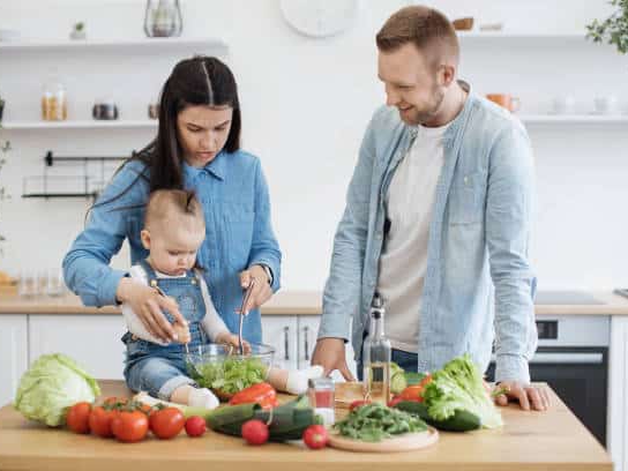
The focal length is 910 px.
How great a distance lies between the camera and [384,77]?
210 cm

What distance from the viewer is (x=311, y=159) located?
13.8 feet

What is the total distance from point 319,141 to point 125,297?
2.32 m

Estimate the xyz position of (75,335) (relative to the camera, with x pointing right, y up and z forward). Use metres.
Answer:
(-0.97, -0.41, 3.70)

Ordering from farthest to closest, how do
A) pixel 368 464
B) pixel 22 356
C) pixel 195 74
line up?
1. pixel 22 356
2. pixel 195 74
3. pixel 368 464

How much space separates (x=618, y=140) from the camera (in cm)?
417

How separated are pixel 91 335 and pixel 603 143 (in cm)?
243

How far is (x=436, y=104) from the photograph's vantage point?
7.03ft

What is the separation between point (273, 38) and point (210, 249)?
84.3 inches

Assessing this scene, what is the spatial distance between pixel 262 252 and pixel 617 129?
7.96 feet

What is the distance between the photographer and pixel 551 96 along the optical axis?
413cm

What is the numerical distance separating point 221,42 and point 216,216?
1.95m

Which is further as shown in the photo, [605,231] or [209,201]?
[605,231]

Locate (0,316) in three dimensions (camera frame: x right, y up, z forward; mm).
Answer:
(-1281, -333, 3692)

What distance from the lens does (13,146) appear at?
428cm

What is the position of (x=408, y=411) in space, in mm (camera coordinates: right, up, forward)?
(184, -344, 1779)

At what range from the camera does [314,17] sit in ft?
13.5

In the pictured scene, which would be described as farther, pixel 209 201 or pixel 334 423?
pixel 209 201

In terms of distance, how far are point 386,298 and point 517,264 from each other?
1.25 ft

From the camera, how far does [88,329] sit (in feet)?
12.1

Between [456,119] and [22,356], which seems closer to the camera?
[456,119]

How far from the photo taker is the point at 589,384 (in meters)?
3.63

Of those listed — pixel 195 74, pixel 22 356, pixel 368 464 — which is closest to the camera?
pixel 368 464
